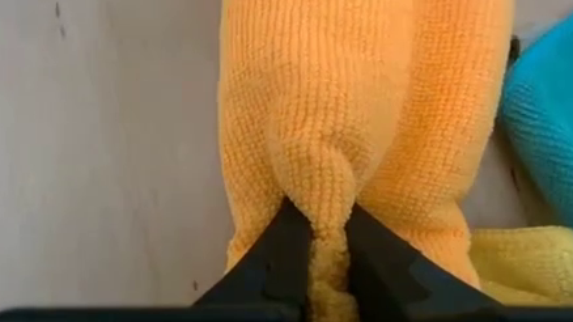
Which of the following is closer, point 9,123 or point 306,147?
point 306,147

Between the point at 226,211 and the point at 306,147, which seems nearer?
the point at 306,147

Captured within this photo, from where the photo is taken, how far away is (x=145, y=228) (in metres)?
0.128

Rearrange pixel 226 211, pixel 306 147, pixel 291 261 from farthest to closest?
pixel 226 211 > pixel 306 147 > pixel 291 261

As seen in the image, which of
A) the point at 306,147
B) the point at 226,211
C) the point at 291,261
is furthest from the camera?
the point at 226,211

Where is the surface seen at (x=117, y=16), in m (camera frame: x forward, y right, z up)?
(0.137, -0.055, 0.047)

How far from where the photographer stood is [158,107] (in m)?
0.133

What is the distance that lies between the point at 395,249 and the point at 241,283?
2.8 centimetres

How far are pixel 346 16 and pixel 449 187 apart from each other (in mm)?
50

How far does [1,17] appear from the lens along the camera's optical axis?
137 millimetres

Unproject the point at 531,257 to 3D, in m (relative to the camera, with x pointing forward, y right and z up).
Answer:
(0.122, 0.070, -0.027)

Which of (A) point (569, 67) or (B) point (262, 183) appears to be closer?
(B) point (262, 183)

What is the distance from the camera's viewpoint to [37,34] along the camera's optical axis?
136mm

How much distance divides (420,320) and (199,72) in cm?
10.4

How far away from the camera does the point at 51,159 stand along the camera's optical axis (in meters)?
0.130

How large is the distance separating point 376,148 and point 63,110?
9.7 cm

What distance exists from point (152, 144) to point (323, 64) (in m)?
0.063

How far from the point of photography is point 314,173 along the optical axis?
3.59 inches

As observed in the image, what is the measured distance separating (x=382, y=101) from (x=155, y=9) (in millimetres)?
83

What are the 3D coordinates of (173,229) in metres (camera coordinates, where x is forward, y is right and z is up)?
(0.128, -0.034, -0.020)

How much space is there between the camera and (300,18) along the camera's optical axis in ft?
0.335

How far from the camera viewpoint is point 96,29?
13.7 centimetres

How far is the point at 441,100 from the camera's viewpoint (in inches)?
4.33
